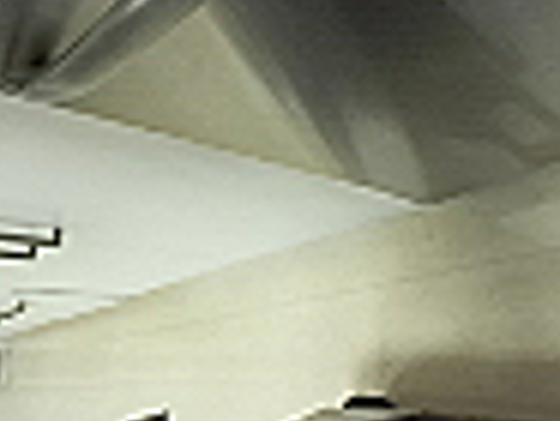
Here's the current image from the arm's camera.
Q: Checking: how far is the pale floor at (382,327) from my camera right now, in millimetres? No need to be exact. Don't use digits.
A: One thousand forty-two millimetres.
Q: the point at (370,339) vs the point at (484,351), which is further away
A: The point at (370,339).
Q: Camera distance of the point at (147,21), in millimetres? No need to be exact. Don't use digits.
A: Two hundred eighty millimetres.
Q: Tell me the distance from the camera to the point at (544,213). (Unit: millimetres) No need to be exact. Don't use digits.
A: Eight hundred sixty-eight millimetres.
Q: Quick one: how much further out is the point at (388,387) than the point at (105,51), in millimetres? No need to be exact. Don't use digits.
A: Seven hundred seven millimetres.
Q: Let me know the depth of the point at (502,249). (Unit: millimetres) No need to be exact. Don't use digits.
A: Nine hundred three millimetres.
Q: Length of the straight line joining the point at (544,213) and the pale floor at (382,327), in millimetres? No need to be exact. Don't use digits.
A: Three hundred fifty-four millimetres.
